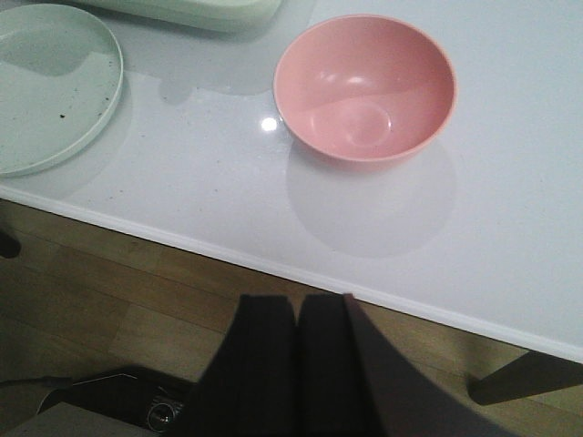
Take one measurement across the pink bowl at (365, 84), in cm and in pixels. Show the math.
Physical size ≈ 13.3 cm
Opposite edges: (273, 88), (455, 88)
Size in the image = 455 − 273 = 182 px
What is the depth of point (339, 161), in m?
0.315
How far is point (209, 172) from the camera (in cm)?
37.3
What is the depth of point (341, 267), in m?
0.335
